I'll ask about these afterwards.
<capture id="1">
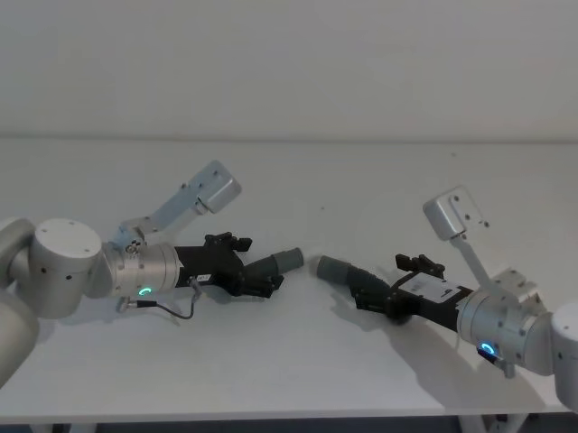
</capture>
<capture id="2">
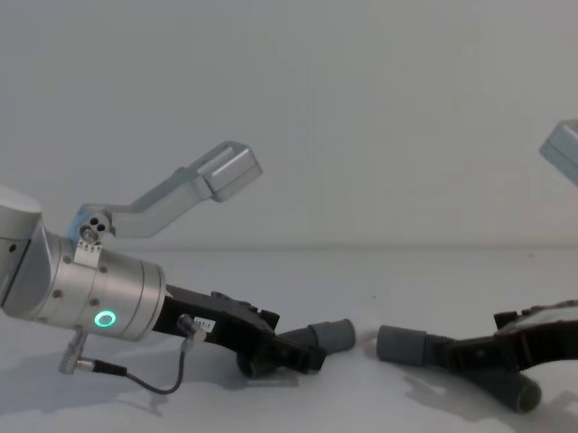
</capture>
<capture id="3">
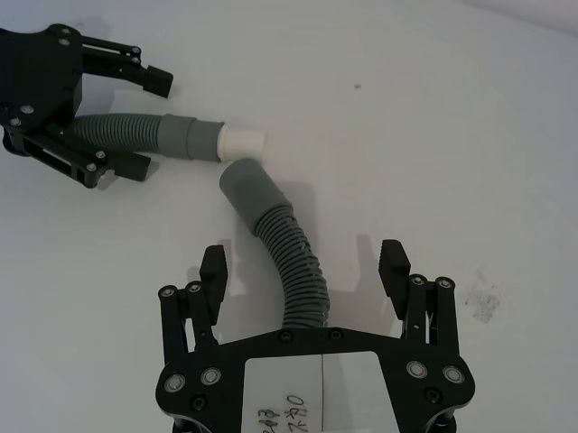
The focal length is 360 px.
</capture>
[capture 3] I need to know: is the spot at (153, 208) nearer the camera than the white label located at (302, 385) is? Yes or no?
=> No
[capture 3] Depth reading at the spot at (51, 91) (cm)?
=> Approx. 18.2 centimeters
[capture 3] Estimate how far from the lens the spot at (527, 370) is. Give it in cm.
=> Approx. 16.4 centimeters
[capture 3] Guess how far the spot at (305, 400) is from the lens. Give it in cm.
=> Approx. 9.7 centimeters
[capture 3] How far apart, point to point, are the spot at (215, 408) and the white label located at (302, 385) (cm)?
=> Approx. 2.4 centimeters
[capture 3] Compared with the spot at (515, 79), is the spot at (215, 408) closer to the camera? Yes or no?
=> Yes
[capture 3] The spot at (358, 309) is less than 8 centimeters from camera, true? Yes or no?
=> No
